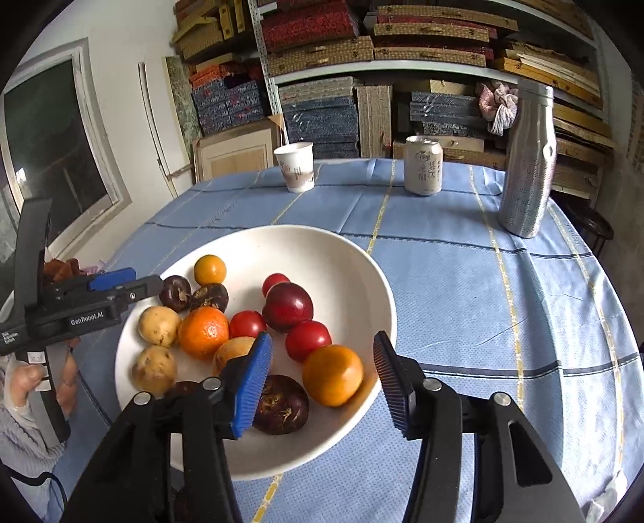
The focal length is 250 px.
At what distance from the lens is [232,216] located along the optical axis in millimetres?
416

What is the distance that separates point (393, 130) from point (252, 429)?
4.424ft

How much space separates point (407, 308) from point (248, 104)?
149.7cm

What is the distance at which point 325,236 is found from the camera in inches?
9.92

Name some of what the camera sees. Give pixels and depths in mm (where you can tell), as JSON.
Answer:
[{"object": "paper cup", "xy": [296, 165], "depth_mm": 410}, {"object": "silver bottle", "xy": [528, 161]}, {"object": "dark plum", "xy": [288, 306], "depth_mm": 181}, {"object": "drink can", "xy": [423, 165], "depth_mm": 332}, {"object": "white plate", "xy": [306, 241], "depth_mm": 262}]

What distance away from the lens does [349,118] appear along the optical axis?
42.26 inches

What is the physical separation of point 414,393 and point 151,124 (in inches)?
65.77

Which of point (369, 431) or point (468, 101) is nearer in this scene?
point (369, 431)

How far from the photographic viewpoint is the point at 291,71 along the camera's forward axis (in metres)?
0.926

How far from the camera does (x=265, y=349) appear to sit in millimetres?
107

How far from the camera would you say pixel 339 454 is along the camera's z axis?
130 millimetres

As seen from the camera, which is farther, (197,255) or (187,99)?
(187,99)

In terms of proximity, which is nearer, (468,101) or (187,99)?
(468,101)

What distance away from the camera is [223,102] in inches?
46.26

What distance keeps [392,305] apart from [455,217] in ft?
0.725

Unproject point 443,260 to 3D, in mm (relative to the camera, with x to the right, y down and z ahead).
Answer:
(131, -15, 249)

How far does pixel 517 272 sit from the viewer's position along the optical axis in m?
0.215

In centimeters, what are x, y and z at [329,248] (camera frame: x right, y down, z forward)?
(0.5, -2.5, 24.6)
